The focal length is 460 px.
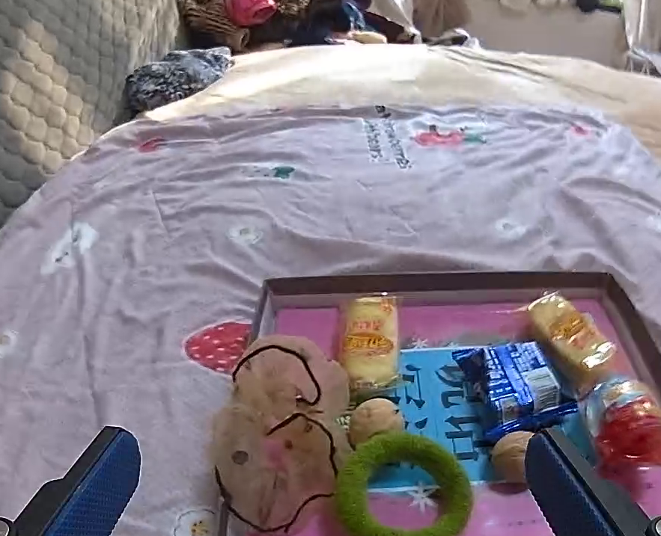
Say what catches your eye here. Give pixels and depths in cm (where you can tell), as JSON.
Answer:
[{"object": "green fuzzy ring", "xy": [404, 496]}, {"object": "blue biscuit pack", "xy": [516, 383], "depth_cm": 28.1}, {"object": "red foil egg", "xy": [629, 432], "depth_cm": 21.7}, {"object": "pink strawberry-print sheet", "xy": [344, 189], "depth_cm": 53.1}, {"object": "shallow pink-lined box", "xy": [646, 356], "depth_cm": 29.4}, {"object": "beige scrunchie", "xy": [273, 436], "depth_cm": 23.7}]

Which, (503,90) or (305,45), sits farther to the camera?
(305,45)

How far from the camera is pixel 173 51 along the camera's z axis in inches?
51.80

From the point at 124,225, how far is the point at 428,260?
349 millimetres

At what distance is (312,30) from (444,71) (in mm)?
741

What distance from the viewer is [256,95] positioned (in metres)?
0.980

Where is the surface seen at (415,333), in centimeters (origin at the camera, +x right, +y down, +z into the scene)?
(6.7, 5.1, 35.7)

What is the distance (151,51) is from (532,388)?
52.45 inches

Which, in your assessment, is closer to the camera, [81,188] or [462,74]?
[81,188]

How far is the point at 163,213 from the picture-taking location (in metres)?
0.524

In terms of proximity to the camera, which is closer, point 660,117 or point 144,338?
point 144,338

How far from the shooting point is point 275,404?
24.5 cm

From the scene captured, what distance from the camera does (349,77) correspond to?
1.056 meters

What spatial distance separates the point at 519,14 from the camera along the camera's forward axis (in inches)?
88.60

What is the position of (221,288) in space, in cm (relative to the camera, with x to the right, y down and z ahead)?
(-9.9, 1.8, 41.3)

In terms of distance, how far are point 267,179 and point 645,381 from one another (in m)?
0.468

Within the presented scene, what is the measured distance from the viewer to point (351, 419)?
0.902ft

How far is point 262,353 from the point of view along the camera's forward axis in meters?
0.248
